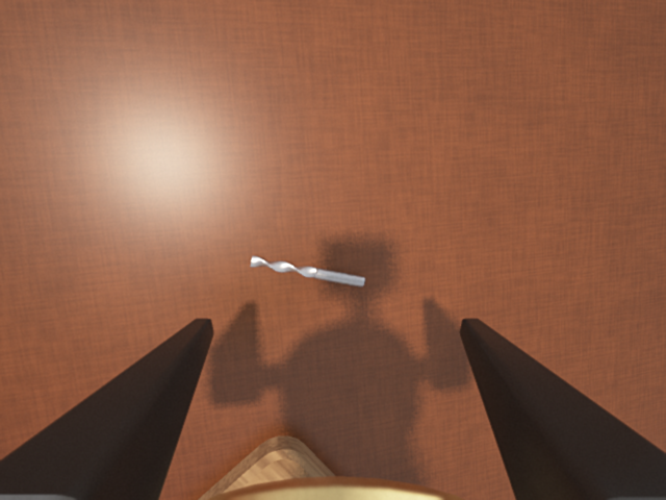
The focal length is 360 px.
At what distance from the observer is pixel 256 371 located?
0.701 feet

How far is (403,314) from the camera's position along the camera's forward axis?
23.0 cm

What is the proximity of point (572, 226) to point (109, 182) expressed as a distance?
0.955ft

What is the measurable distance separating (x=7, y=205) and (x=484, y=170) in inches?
10.49

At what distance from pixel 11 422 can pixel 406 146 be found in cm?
26.6

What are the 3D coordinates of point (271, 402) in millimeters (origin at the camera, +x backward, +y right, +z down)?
(-218, -38, 93)

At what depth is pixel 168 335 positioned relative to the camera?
0.659 feet

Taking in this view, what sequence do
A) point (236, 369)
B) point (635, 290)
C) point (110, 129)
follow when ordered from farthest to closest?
point (635, 290) → point (236, 369) → point (110, 129)

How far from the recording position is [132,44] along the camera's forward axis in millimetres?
182

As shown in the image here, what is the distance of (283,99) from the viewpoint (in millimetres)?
200

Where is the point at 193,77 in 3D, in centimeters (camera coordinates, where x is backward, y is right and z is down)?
(-18.9, -7.4, -9.1)

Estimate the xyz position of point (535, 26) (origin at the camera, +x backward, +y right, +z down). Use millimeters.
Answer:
(-228, 129, -142)

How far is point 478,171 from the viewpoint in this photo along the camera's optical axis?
0.230 m

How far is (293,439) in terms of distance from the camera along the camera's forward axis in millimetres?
222

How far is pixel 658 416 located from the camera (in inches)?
11.26

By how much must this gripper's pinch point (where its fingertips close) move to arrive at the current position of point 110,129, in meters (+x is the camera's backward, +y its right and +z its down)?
(-0.044, -0.116, -0.091)

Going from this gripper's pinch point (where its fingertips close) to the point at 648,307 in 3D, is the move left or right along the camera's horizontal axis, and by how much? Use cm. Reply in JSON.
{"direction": "right", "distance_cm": 23.9}

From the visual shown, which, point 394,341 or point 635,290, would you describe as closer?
point 394,341

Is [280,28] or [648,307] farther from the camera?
[648,307]

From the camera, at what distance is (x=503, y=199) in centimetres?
23.6

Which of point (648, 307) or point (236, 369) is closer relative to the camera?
point (236, 369)

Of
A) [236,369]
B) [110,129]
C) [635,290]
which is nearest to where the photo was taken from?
[110,129]

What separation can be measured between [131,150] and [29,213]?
0.059 m

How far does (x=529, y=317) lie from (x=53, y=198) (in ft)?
0.973

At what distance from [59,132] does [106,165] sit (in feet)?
0.083

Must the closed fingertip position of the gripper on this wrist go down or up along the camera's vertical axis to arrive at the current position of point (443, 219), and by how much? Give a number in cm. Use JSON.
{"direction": "up", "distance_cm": 4.9}

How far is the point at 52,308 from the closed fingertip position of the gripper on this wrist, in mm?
156
